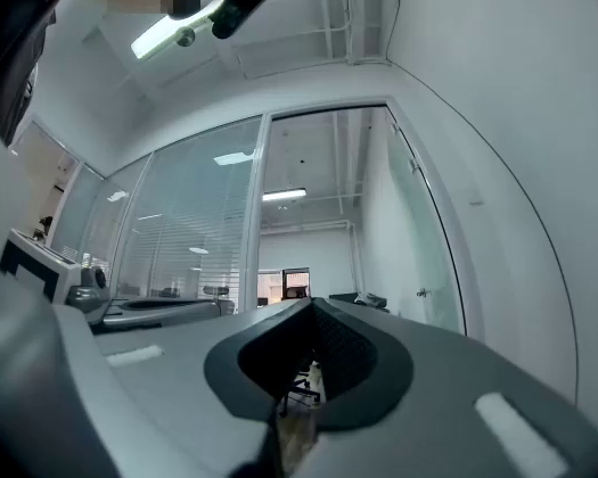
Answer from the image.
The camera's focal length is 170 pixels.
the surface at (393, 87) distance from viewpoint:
1.02 m.
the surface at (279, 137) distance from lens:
2.90 m.
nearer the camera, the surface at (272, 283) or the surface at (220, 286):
The surface at (220, 286).
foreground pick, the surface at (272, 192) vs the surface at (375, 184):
The surface at (375, 184).
